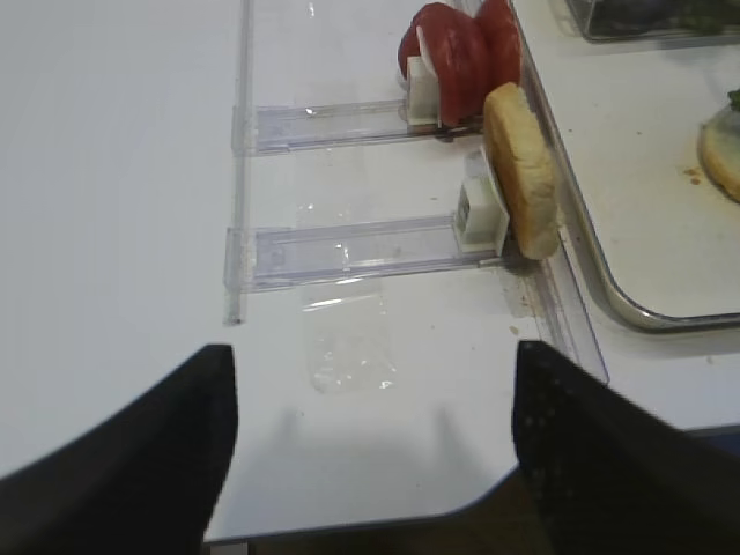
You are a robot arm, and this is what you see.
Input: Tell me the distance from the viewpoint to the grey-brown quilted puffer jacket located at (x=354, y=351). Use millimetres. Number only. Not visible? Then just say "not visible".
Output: not visible
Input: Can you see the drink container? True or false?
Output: False
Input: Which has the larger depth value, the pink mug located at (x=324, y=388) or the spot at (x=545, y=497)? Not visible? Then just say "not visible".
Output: not visible
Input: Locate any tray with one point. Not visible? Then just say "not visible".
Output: (x=630, y=305)
